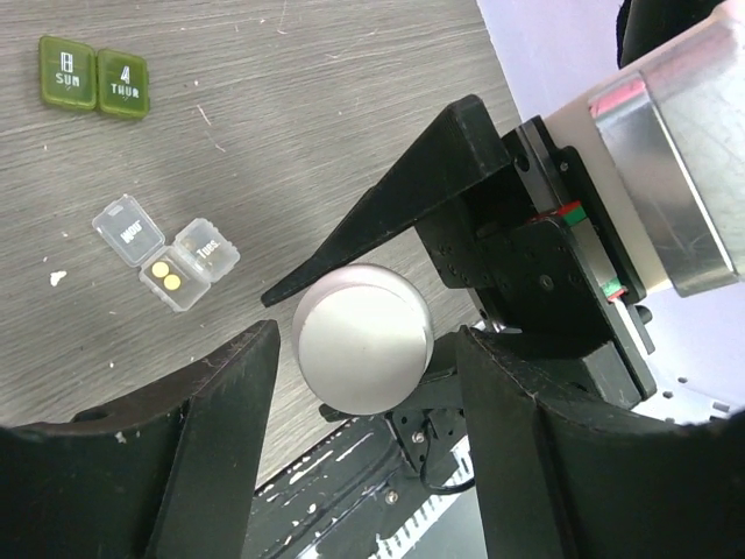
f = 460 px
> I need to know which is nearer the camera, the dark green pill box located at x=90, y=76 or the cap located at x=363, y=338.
Between the dark green pill box located at x=90, y=76 and the cap located at x=363, y=338, the one more in the foreground is the cap.
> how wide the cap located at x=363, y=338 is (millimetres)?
Side to side, the width of the cap located at x=363, y=338 is about 43 mm.
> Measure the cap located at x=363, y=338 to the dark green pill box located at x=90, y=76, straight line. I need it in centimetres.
A straight line from the cap located at x=363, y=338 to the dark green pill box located at x=90, y=76 would be 26.6 cm long.
